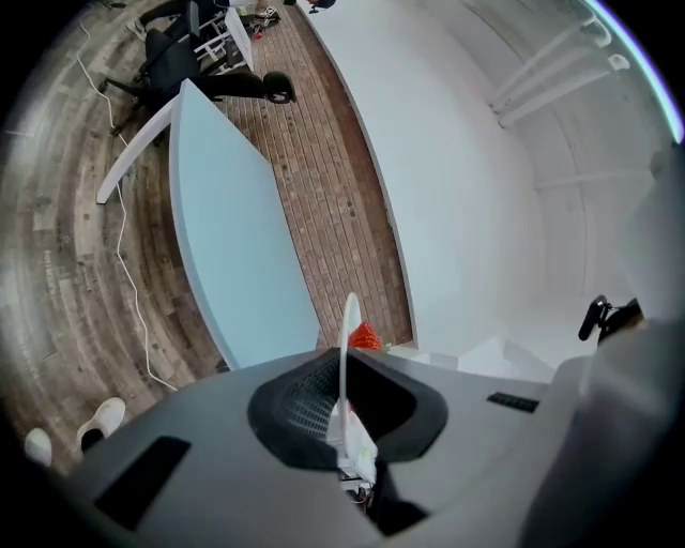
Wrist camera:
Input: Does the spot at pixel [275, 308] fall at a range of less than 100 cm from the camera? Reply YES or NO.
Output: YES
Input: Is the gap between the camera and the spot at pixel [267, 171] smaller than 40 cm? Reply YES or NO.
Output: NO
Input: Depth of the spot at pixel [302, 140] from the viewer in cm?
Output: About 90.9 cm
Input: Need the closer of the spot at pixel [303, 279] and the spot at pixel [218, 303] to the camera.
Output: The spot at pixel [218, 303]
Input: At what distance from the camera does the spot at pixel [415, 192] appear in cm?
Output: About 88.1 cm
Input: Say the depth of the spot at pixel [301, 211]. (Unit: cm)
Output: About 100.2 cm
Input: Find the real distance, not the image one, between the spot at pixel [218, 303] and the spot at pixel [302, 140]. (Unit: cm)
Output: About 113.7 cm
